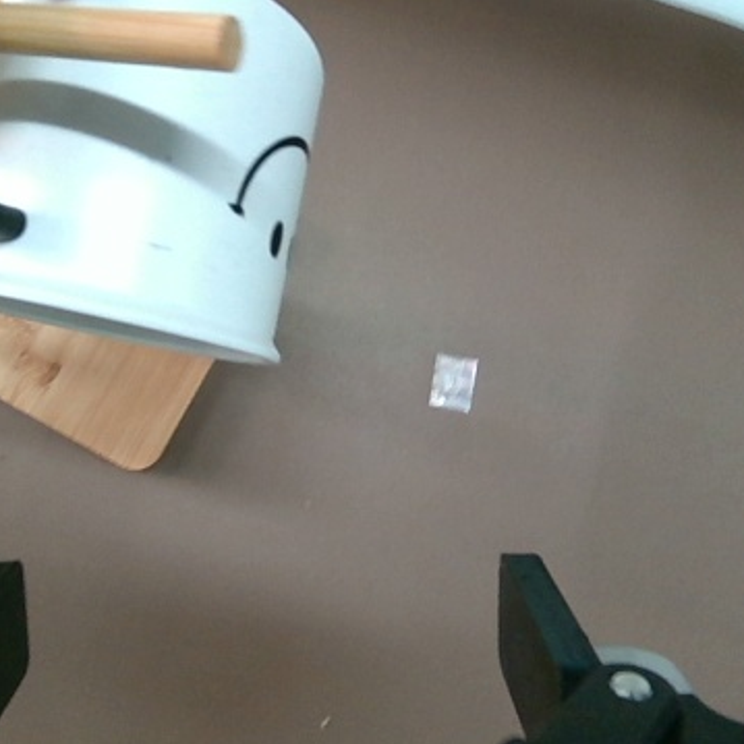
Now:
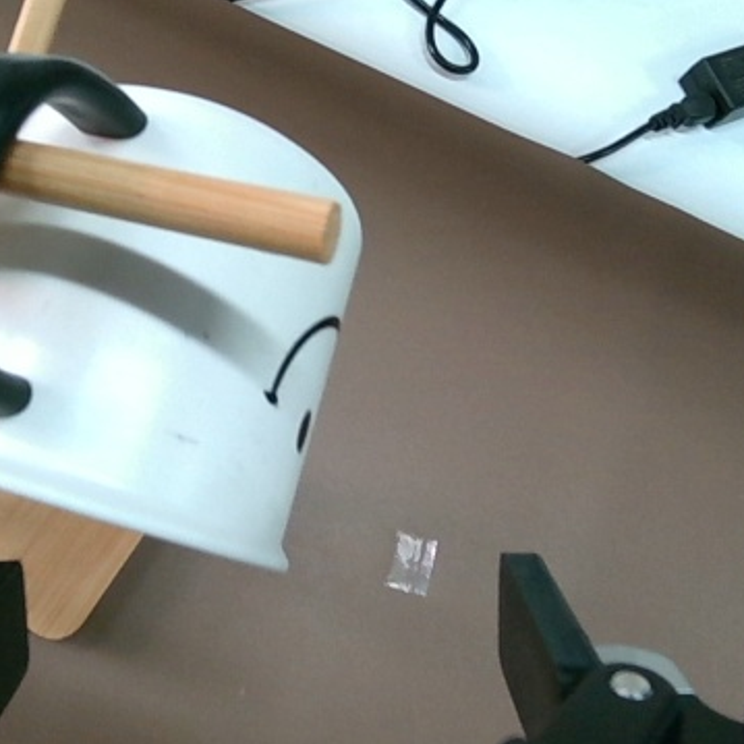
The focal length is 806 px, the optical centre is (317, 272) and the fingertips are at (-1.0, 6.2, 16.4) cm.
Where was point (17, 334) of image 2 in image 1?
[12, 175]
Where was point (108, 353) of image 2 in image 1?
[89, 182]
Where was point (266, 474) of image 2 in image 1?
[240, 275]
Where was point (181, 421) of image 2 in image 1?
[155, 233]
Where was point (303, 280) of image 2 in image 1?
[258, 104]
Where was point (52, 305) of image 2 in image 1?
[38, 147]
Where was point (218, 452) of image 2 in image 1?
[191, 257]
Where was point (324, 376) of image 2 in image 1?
[297, 193]
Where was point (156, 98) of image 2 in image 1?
out of view
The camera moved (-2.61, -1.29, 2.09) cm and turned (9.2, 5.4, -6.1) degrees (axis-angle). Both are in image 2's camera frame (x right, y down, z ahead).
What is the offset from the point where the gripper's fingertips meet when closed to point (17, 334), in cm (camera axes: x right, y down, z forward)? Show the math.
Same point in image 1: (12, 175)
Lens distortion: small
With the camera's turn undone = (12, 175) rotated by (-9.2, -5.4, 6.1) degrees = (-69, 267)
Parallax in x = -69 - 17 = -86 px
Pixels from centre = -69 - 317 = -386 px
Depth = (focal length * move right - pixels from centre * move ahead) / parallax = (806 * (-2.61) - (-386) * 2.09) / (-86) = (-2103.66 - (-806.74)) / (-86) = -1296.92 / (-86) = 15.1 cm
Right of the camera = (x - centre x) * depth / focal length = (17 - 317) * 15.1 / 806 = -5.6 cm
Down from the camera = (y - centre y) * depth / focal length = (334 - 272) * 15.1 / 806 = 1.2 cm
Offset = (right, down, depth) - fingertips = (-5.6, 1.2, 15.1) - (-1.0, 6.2, 16.4) = (-4.6, -5.0, -1.3) cm
Between the fingers? no
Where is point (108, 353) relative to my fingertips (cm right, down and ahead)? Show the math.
Same point in image 1: (89, 182)
Lens distortion: small
With the camera's turn undone = (89, 182) rotated by (-9.2, -5.4, 6.1) degrees = (11, 282)
Parallax in x = 11 - 108 = -97 px
Pixels from centre = 11 - 317 = -306 px
Depth = (focal length * move right - pixels from centre * move ahead) / parallax = (806 * (-2.61) - (-306) * 2.09) / (-97) = (-2103.66 - (-639.54)) / (-97) = -1464.12 / (-97) = 15.1 cm
Right of the camera = (x - centre x) * depth / focal length = (108 - 317) * 15.1 / 806 = -3.9 cm
Down from the camera = (y - centre y) * depth / focal length = (353 - 272) * 15.1 / 806 = 1.5 cm
Offset = (right, down, depth) - fingertips = (-3.9, 1.5, 15.1) - (-1.0, 6.2, 16.4) = (-2.9, -4.7, -1.3) cm
Between the fingers? no
